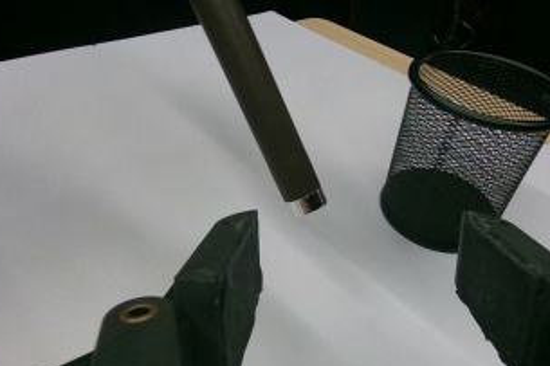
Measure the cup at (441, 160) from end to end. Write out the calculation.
Real size ≈ 12.7 cm
Opposite edges: (395, 227), (510, 62)
Size in the image = √((510 - 395)² + (227 - 62)²) = 201 px
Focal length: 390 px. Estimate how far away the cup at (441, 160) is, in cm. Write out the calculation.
Distance from the camera = focal length · real size / size in the image = 390 · 12.7 / 201 = 24.6 cm
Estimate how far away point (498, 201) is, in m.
0.230
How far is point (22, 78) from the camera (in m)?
0.346
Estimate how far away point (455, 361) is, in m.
0.202
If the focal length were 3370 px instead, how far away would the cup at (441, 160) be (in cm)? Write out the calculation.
Distance from the camera = focal length · real size / size in the image = 3370 · 12.7 / 201 = 212.9 cm
